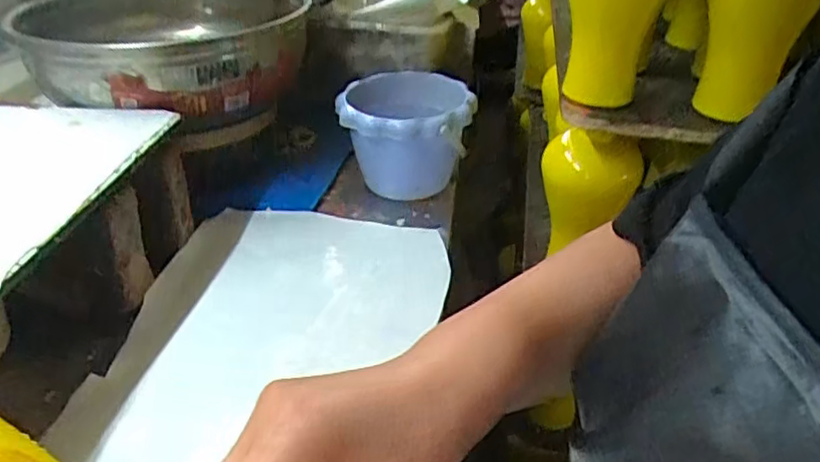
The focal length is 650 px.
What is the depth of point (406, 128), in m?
0.722
